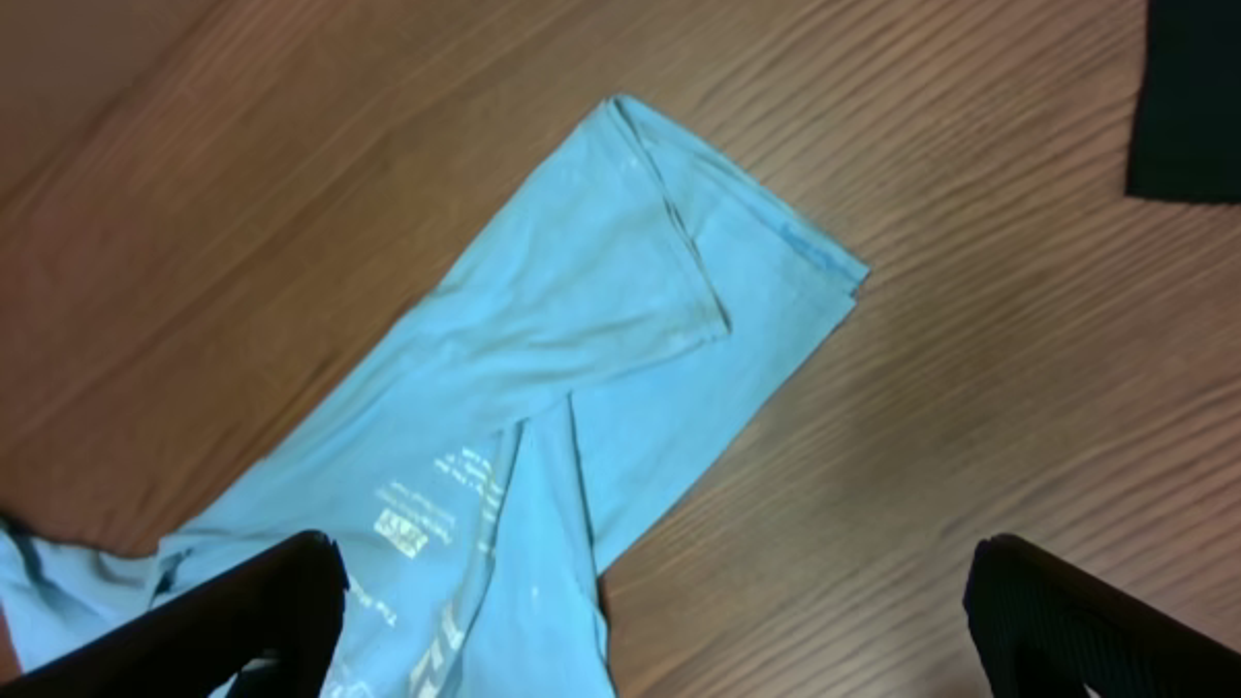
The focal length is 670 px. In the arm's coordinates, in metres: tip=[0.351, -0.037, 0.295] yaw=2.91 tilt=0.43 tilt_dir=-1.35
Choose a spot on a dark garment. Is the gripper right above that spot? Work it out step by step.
Dark garment: pixel (1227, 122)
Spot straight below the gripper: (761, 362)
Offset right in the image: about 0.228 m
Offset up in the image: about 0.125 m
Image right, in the arm's axes = (cos(yaw), sin(yaw)) = (cos(2.91), sin(2.91)) = (-0.973, 0.230)
Image up, in the arm's axes = (-sin(yaw), cos(yaw)) = (-0.230, -0.973)
Move = offset right * image right + offset up * image up = 0.228 * (-0.973, 0.230) + 0.125 * (-0.230, -0.973) = (-0.251, -0.069) m
Goal = tip + move = (0.351, -0.037) + (-0.251, -0.069) = (0.100, -0.106) m
Distance to move = sqrt((-0.251)^2 + (-0.069)^2) = 0.260 m
Lined up (within 0.02 m)? 0.260 >= 0.02, so no
